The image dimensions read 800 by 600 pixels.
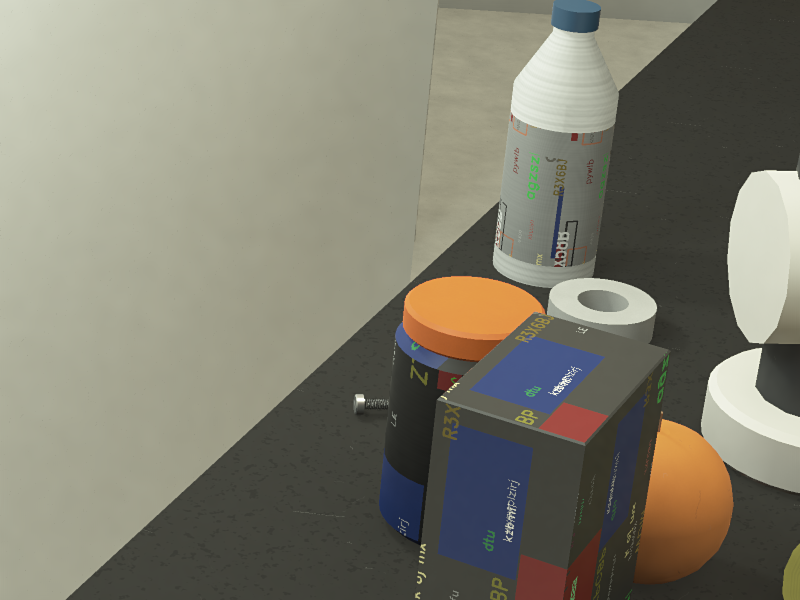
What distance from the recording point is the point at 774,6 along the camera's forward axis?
192.6 centimetres

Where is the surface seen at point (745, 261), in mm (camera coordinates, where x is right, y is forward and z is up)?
(187, 1070, 21)

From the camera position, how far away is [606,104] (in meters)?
1.234

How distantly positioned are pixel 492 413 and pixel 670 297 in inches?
21.31

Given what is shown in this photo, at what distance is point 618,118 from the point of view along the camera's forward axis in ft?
5.210

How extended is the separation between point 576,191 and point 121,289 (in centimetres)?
53.8

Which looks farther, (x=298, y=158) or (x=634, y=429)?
(x=298, y=158)

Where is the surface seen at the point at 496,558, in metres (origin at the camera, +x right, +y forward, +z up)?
(0.038, 0.781, -0.102)

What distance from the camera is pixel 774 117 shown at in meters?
1.624

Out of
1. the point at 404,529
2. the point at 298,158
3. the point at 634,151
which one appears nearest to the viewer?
the point at 404,529

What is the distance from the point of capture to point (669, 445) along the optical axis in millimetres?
940

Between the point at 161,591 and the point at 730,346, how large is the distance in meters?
0.446

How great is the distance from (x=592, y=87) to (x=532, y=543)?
51.6 centimetres

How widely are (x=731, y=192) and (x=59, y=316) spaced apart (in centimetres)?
53.5

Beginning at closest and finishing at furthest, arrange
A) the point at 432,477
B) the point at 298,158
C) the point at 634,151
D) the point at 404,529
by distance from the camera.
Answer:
the point at 432,477 → the point at 404,529 → the point at 634,151 → the point at 298,158

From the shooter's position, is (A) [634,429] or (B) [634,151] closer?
(A) [634,429]

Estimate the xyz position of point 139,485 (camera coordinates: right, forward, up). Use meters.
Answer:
(-0.236, 1.786, -0.168)

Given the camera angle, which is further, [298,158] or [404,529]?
[298,158]

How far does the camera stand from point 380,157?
85.07 inches

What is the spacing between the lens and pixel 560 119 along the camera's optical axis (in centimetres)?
122.9

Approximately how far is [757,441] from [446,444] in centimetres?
33.4

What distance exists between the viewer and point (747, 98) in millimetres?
1663

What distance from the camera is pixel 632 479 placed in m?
0.823
